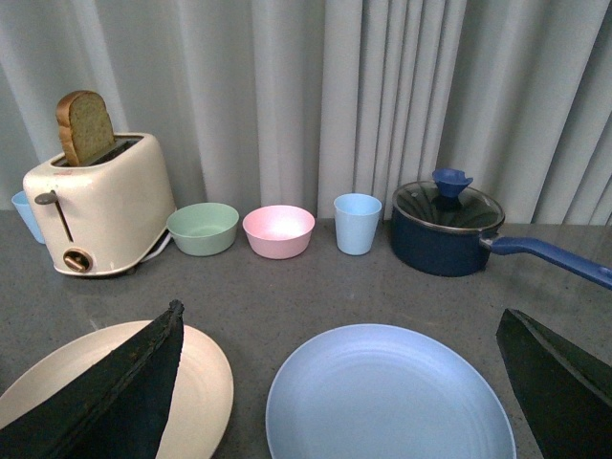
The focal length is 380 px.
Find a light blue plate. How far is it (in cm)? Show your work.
Location: (386, 401)
Edges: (270, 391), (493, 391)
Size in pixels = 493 - 270 = 223 px
Real size: about 22.0 cm
Distance from the camera = focal length * real size / size in pixels = 380 * 22.0 / 223 = 37.5 cm
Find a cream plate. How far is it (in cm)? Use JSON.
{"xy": [207, 378], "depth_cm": 39.3}
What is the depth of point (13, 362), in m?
0.429
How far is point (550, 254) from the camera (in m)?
0.464
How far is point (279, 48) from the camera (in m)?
0.568
